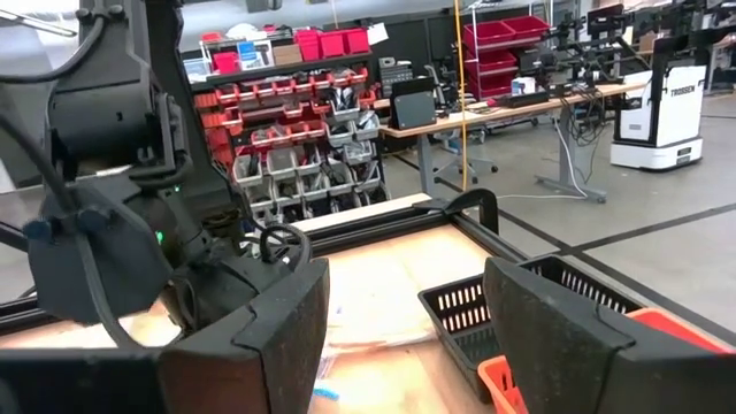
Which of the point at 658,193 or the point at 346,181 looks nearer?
the point at 346,181

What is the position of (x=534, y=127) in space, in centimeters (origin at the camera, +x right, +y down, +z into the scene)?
(233.9, -116.8, 527.0)

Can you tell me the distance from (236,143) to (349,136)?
696mm

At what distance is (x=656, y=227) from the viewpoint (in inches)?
86.73

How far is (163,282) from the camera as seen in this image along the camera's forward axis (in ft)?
0.66

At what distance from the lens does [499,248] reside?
0.49 meters

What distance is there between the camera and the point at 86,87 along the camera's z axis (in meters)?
0.25

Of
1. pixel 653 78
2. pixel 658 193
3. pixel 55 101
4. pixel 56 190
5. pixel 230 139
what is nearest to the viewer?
pixel 56 190

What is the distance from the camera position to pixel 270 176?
2.17 m

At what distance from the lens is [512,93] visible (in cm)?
259.9

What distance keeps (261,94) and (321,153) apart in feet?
1.51

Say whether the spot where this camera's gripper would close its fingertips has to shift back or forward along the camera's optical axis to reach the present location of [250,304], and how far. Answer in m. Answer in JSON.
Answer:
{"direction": "back", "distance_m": 0.034}

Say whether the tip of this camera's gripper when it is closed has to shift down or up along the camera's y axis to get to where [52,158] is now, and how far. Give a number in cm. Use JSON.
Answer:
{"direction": "up", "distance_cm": 5.1}

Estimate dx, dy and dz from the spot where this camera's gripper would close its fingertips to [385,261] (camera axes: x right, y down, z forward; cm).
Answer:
(1.3, 5.8, 43.3)

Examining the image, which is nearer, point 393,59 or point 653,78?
point 653,78

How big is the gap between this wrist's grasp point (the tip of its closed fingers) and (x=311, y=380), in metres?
0.04

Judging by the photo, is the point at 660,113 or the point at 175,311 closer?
the point at 175,311

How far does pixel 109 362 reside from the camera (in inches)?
1.36

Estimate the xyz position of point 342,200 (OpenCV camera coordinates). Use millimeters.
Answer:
(-172, -52, 2305)

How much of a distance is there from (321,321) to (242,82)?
220.2cm

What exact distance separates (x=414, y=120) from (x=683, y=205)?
186.7cm

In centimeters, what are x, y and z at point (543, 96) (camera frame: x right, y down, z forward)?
(113.0, -73.7, 240.8)

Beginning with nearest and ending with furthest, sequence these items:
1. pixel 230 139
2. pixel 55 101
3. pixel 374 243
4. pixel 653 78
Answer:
pixel 55 101 < pixel 374 243 < pixel 230 139 < pixel 653 78

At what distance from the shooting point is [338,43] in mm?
2052

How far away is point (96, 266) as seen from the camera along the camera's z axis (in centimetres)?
19.0

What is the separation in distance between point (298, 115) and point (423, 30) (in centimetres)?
343.0

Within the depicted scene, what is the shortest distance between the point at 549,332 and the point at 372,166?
2.20 meters
